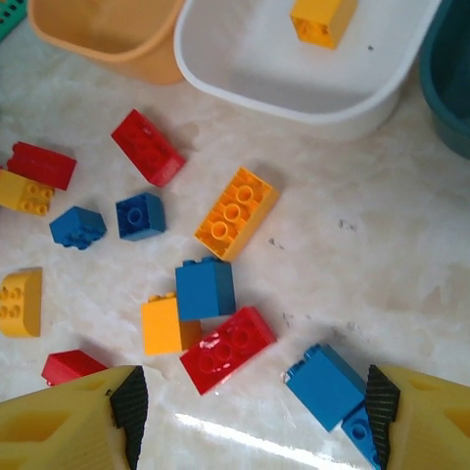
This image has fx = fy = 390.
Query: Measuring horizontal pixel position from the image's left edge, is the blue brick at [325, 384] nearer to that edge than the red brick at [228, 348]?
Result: no
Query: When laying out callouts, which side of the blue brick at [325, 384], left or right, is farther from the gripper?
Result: right
